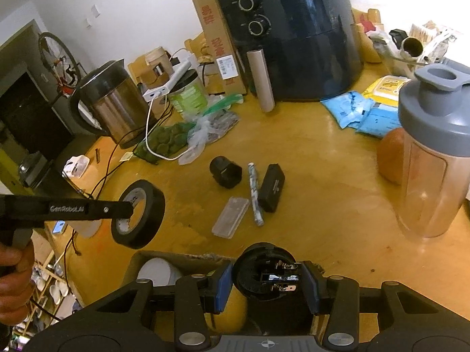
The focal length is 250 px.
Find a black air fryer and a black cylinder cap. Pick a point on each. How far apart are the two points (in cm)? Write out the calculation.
Black air fryer: pixel (297, 32), depth ≈ 38.3 cm
Black cylinder cap: pixel (225, 172), depth ≈ 39.0 cm
Offset across the image ≈ 29.1 cm
Depth offset = 39.0 - 38.3 = 0.7 cm
Distance = √(offset across the image² + depth offset²) = √(29.1² + 0.7²) = 29.1 cm
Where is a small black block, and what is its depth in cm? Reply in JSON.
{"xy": [272, 188], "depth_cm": 35.2}
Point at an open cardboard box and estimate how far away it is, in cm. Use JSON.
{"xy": [182, 261], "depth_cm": 27.2}
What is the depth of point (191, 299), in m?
0.08
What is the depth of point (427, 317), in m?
0.06
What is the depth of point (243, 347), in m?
0.06
